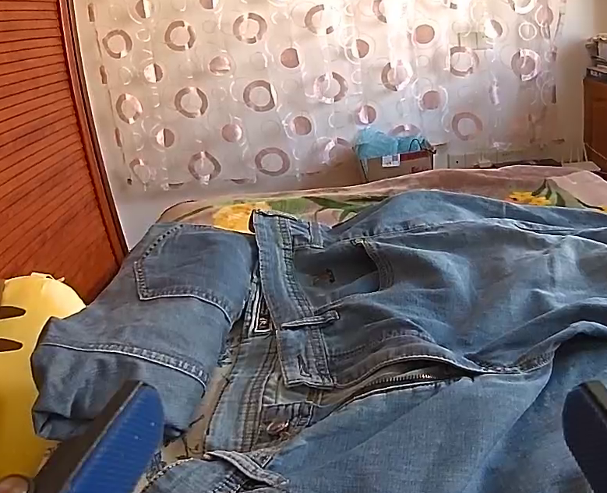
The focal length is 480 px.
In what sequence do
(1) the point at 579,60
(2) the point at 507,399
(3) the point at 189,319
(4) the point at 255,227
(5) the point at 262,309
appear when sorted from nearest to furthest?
(2) the point at 507,399
(3) the point at 189,319
(5) the point at 262,309
(4) the point at 255,227
(1) the point at 579,60

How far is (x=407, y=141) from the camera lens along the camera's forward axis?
2098 millimetres

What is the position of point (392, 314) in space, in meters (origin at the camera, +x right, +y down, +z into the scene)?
(0.074, 0.057, 0.393)

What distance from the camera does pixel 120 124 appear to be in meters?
2.15

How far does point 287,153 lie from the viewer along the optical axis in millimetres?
2201

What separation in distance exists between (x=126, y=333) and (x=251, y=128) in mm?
1899

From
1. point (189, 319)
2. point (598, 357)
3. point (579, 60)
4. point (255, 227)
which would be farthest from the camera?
point (579, 60)

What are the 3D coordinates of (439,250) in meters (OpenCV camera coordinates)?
(0.137, 0.004, 0.470)

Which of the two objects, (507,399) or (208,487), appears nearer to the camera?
(208,487)

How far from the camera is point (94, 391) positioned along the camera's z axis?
1.074 feet

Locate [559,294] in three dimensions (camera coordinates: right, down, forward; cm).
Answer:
(22.7, 4.4, 38.2)

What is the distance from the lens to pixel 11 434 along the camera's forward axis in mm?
529

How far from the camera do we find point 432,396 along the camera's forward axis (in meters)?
0.30

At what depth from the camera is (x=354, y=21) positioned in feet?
6.39

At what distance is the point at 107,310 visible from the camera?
41.5 cm

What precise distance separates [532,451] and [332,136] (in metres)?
2.02

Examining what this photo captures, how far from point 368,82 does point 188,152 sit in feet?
2.95

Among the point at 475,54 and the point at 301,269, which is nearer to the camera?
the point at 301,269

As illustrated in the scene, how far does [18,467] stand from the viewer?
1.694 ft

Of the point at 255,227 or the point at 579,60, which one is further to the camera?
the point at 579,60

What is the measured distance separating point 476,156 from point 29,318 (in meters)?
2.02

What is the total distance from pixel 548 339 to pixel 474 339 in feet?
0.20

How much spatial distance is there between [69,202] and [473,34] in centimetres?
178.7
